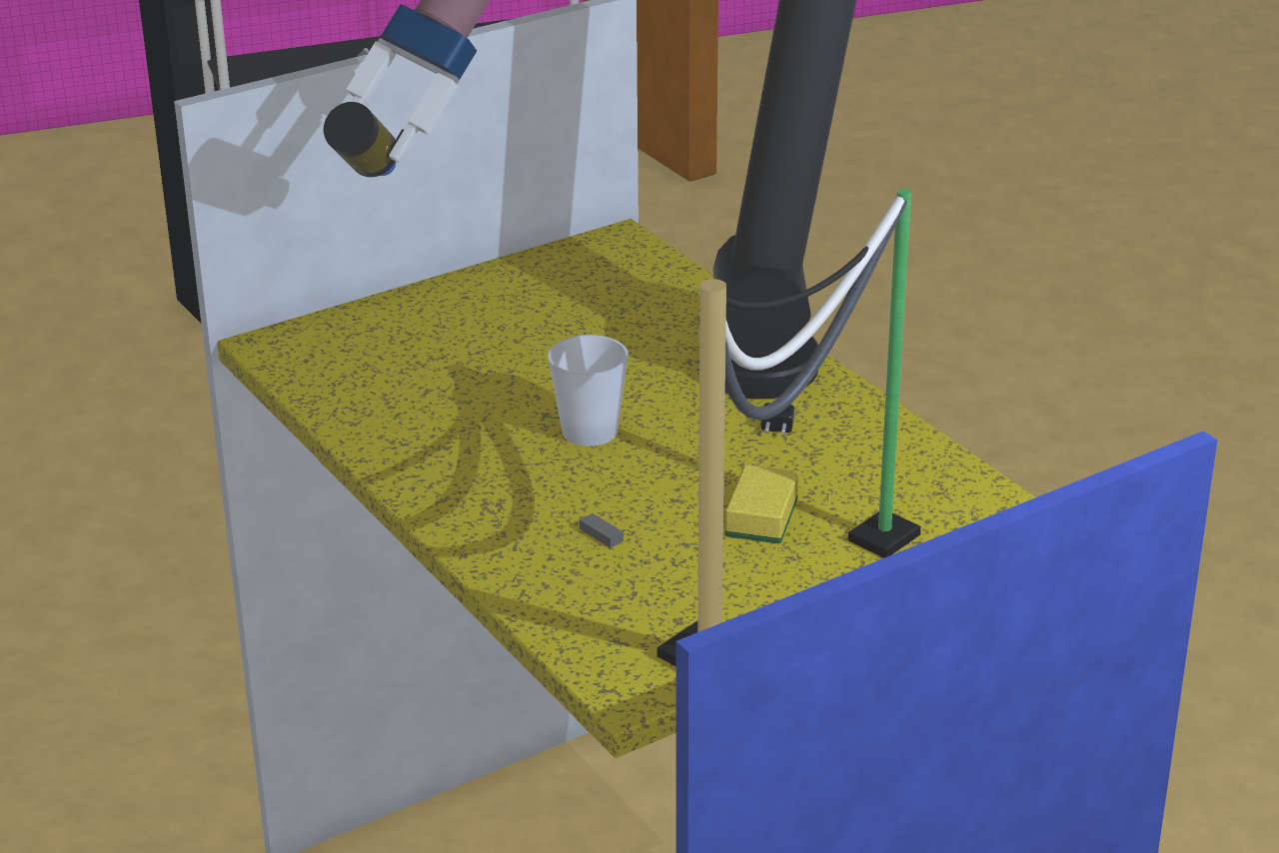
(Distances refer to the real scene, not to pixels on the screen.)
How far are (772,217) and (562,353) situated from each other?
0.943ft

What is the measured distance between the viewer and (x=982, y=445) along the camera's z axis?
4.274 meters

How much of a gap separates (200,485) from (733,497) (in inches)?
74.32

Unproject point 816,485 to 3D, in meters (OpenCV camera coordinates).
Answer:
(0.198, 0.066, 2.599)

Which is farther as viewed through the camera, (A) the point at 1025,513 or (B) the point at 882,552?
(B) the point at 882,552

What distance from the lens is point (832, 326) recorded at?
2282 mm

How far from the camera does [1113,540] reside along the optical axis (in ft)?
7.521

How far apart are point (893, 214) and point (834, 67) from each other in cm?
35.5

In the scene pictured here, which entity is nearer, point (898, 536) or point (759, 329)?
point (898, 536)

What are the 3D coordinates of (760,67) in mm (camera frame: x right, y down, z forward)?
(302, -893, 5789)

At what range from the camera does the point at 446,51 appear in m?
2.631

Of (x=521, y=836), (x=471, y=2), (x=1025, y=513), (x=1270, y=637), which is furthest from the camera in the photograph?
(x=1270, y=637)

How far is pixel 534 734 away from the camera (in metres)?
3.515

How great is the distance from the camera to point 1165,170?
5266 mm

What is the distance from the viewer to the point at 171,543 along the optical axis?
4.024 metres

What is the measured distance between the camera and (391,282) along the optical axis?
9.836 feet

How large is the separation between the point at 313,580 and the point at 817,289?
1.150 m
